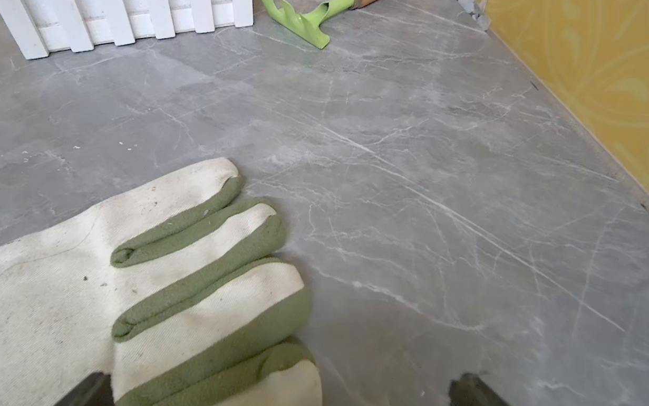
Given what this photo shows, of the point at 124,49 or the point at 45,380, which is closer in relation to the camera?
the point at 45,380

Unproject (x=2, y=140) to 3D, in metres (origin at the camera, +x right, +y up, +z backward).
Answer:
(-0.223, 0.040, -0.215)

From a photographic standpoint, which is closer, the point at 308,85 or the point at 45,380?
the point at 45,380

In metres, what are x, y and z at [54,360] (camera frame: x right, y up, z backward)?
(-0.115, -0.062, -0.138)

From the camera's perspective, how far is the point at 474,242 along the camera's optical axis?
218 mm

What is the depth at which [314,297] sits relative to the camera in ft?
0.592

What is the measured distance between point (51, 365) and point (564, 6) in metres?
0.453

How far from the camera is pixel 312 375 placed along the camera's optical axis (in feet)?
0.489

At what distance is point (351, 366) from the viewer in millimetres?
165

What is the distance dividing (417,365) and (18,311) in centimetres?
18.3

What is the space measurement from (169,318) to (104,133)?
0.487 feet

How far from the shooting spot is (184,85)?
271 millimetres

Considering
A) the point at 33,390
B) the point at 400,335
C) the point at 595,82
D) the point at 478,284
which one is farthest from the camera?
the point at 595,82

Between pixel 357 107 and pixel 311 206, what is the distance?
0.327 feet

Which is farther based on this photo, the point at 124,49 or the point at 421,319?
the point at 124,49

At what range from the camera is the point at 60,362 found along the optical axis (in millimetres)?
138

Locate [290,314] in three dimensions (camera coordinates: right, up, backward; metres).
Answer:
(-0.017, -0.047, -0.163)

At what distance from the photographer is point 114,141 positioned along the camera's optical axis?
0.746 feet

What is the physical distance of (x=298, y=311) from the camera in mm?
165

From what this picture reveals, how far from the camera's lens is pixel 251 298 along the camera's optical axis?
163 mm

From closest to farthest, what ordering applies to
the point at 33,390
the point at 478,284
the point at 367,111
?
the point at 33,390, the point at 478,284, the point at 367,111

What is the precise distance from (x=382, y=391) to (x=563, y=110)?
0.264 metres

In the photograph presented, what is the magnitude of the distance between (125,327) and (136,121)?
14.9 cm
